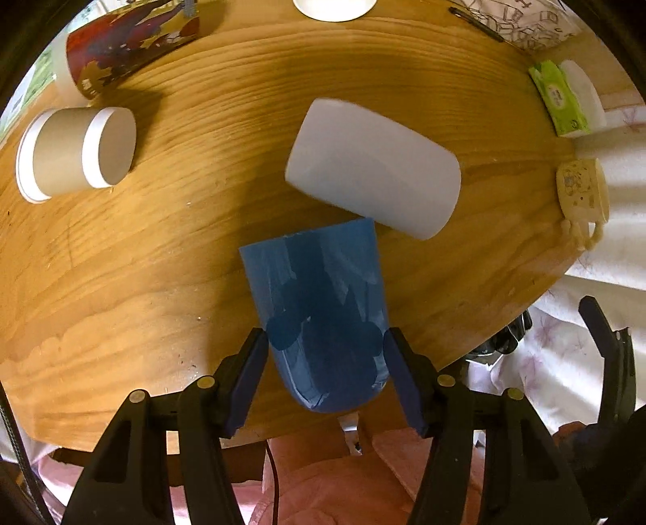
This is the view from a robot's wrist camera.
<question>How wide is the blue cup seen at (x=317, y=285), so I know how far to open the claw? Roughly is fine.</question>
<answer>6 centimetres</answer>
